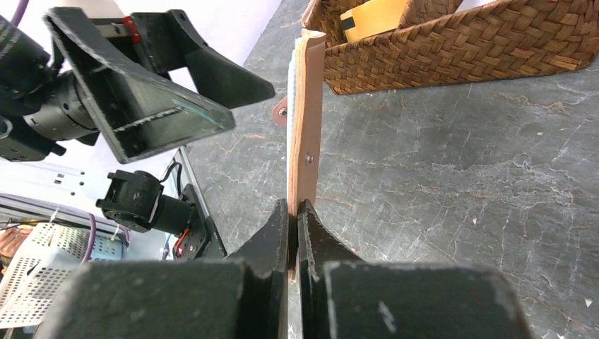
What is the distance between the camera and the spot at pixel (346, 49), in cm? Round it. 30 cm
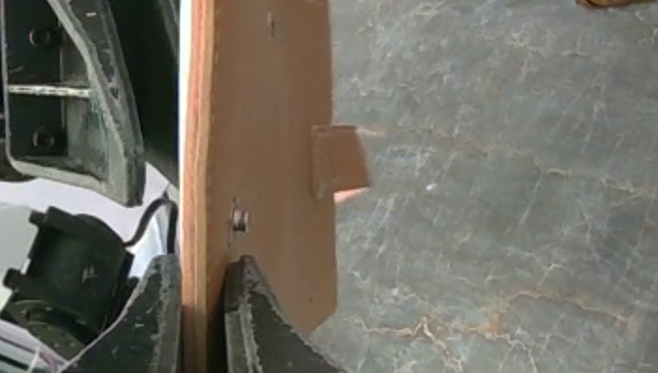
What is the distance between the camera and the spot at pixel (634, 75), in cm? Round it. 35 cm
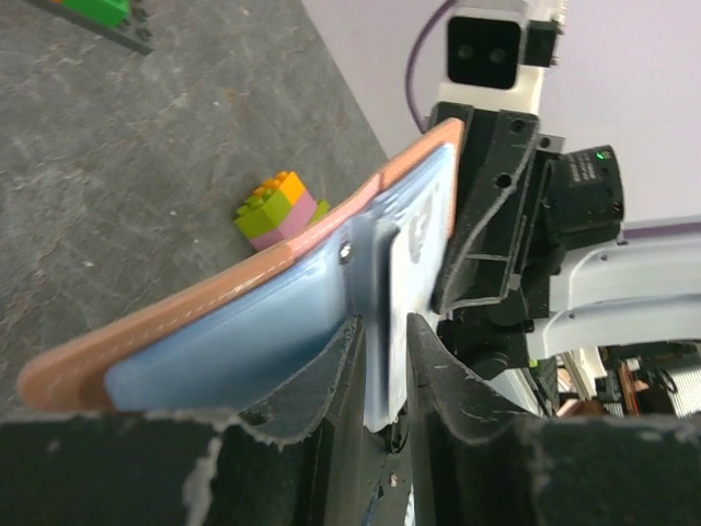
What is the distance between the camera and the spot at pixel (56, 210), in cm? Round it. 27 cm
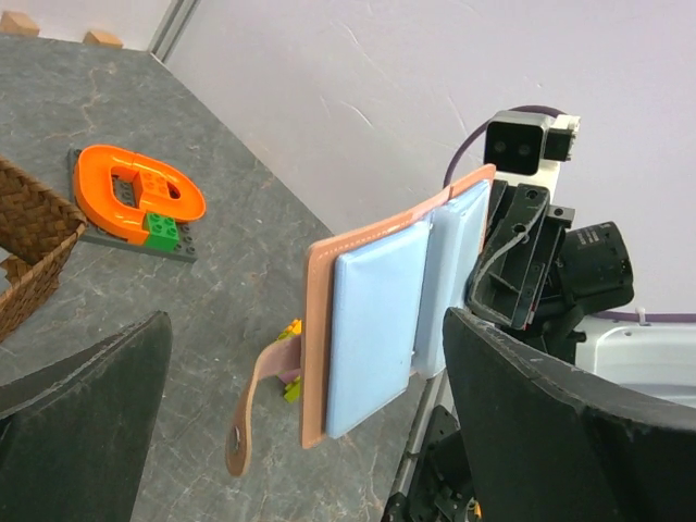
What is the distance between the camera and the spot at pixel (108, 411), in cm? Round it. 10 cm
